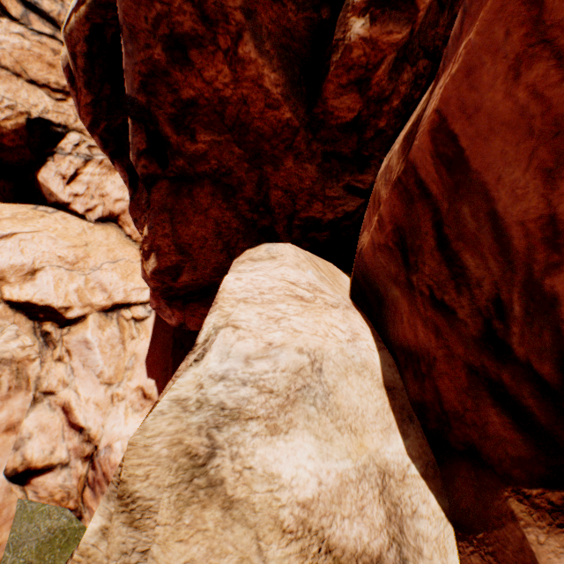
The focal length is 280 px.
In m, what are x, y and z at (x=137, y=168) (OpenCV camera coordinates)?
(-3.04, -2.37, 5.91)

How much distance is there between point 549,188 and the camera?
1.93 m

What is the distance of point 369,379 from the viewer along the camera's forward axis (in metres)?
3.39

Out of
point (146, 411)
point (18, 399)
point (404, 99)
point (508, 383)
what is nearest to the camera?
point (508, 383)

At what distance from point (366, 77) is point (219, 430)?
5.44 meters

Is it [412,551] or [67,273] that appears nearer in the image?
[412,551]

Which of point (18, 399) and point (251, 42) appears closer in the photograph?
point (251, 42)

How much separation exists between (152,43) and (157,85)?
1.71 ft

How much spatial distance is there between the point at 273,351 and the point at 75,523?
13.1 meters

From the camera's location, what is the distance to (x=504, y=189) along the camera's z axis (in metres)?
2.13

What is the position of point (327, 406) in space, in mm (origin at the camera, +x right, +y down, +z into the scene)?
(449, 1235, 2793)

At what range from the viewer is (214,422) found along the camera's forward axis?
241 centimetres

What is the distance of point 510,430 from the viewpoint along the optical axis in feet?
8.72

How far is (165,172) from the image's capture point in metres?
5.81

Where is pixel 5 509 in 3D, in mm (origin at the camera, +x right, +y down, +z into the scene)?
(-9958, 8211, 10164)

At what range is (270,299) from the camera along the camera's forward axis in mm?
3529

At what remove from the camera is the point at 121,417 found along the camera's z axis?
35.0 ft

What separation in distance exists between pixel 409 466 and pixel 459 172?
307cm

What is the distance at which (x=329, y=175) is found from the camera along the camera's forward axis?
596cm

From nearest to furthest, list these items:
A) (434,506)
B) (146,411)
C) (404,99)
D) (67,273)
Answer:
(434,506), (404,99), (146,411), (67,273)

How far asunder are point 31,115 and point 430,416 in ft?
80.1

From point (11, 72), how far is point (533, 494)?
89.1 ft
